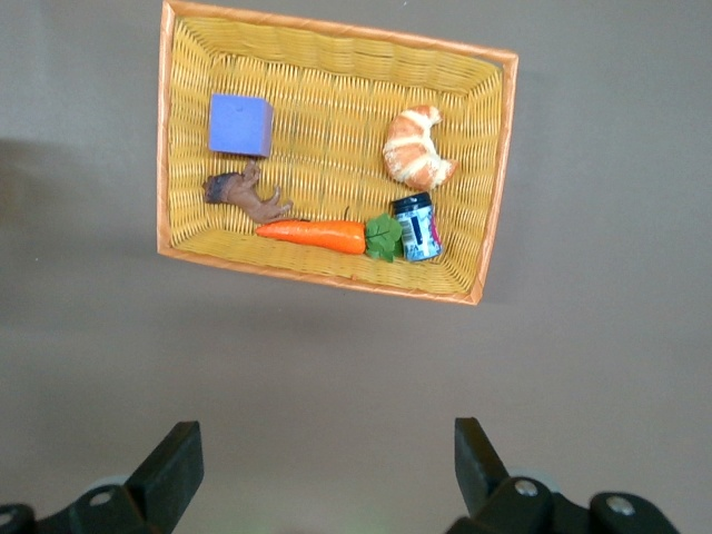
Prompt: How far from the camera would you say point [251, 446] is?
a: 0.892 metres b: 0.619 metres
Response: b

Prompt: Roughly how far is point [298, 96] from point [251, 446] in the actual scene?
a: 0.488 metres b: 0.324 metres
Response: a

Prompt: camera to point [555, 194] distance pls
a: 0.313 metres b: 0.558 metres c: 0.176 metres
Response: b

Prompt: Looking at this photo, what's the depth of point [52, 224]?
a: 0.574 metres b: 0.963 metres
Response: a

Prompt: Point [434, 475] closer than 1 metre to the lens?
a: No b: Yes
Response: b

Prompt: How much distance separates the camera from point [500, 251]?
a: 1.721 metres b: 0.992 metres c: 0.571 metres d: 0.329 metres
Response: c

